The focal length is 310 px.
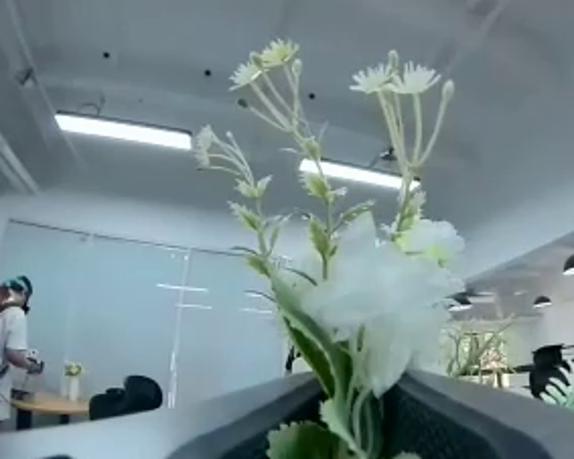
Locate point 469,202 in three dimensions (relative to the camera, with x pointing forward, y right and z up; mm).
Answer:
(3908, 2593, 387)

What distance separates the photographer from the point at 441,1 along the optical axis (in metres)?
2.16

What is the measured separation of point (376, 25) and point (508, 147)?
232.5 centimetres

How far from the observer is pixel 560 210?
243.0cm

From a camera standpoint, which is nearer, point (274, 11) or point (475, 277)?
point (274, 11)

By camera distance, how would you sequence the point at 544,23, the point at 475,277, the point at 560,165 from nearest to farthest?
1. the point at 544,23
2. the point at 560,165
3. the point at 475,277

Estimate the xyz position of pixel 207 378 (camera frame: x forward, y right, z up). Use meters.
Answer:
(3.209, -0.885, -1.571)

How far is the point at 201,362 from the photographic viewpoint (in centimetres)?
327.0

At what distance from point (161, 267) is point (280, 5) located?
3041 millimetres

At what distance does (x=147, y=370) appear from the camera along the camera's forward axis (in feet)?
10.29

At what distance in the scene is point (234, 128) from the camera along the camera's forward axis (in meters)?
3.80

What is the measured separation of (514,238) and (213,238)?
144.96 inches

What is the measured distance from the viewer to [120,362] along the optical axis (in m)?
3.12

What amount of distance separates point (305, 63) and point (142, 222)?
2.66 metres

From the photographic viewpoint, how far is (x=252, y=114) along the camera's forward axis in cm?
360.8

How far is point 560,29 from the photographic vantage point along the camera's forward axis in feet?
6.35

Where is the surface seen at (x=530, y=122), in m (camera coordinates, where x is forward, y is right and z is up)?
(2.869, 2.888, 1.312)

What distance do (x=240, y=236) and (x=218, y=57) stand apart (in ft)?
6.85

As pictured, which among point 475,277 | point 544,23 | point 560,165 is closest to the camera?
point 544,23

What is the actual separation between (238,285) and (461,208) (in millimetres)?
3306

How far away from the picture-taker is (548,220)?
2.58 metres

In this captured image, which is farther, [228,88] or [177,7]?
[228,88]

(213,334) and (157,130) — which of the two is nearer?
(157,130)
